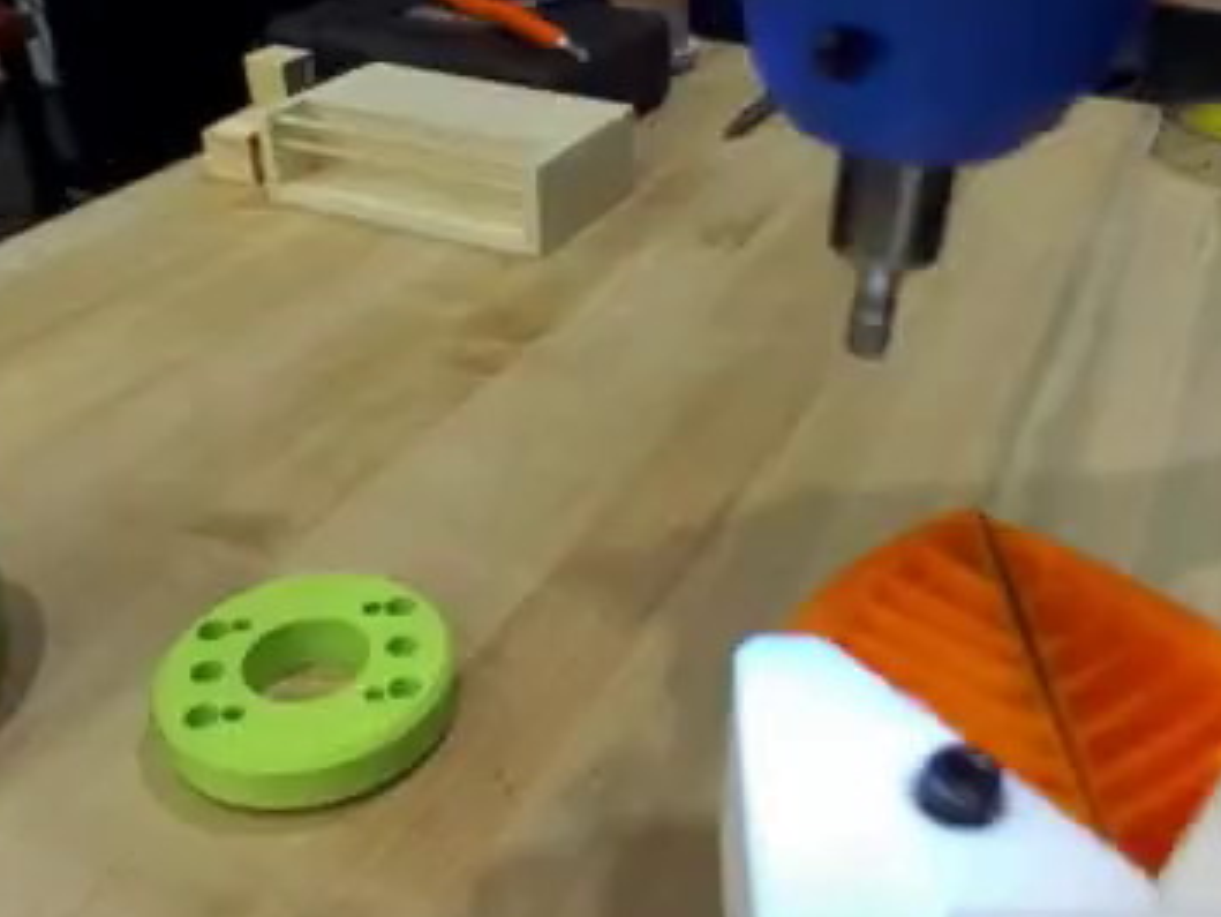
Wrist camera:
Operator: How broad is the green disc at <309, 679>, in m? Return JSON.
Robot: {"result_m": 0.087}
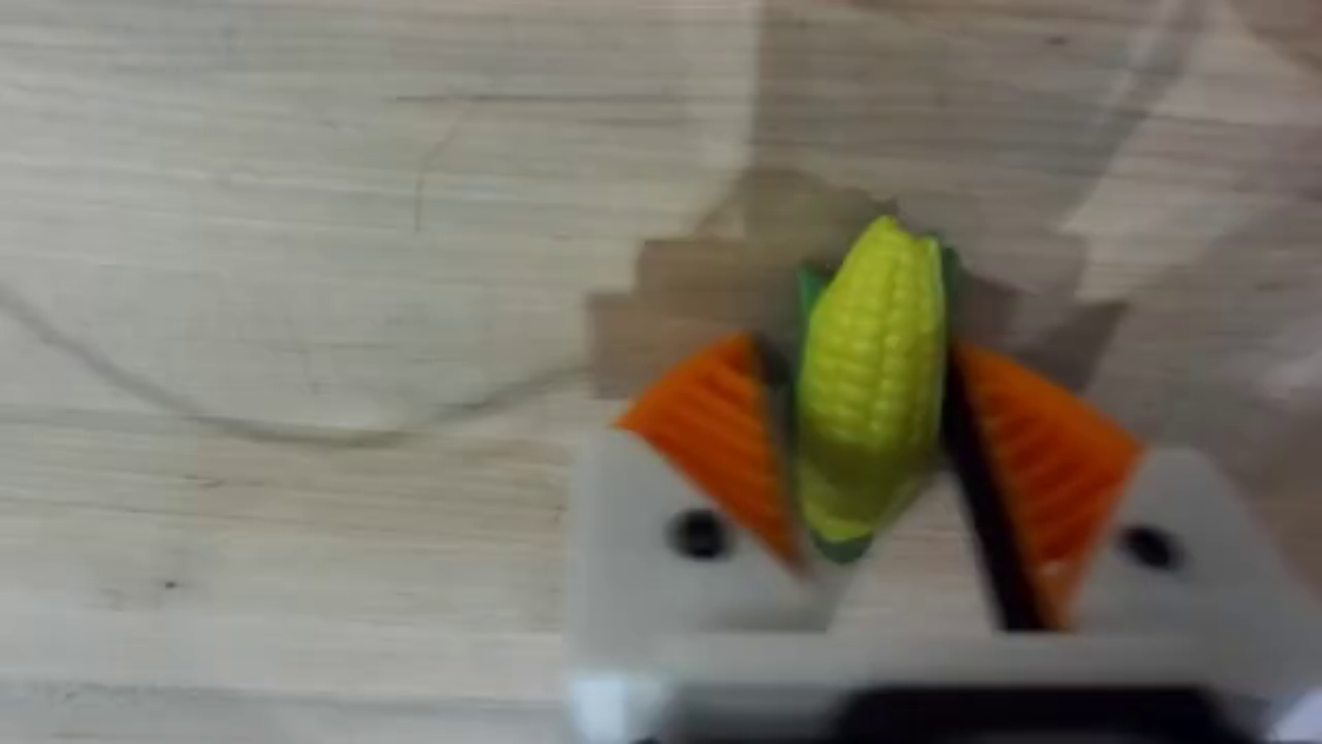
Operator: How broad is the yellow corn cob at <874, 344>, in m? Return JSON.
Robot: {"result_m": 0.033}
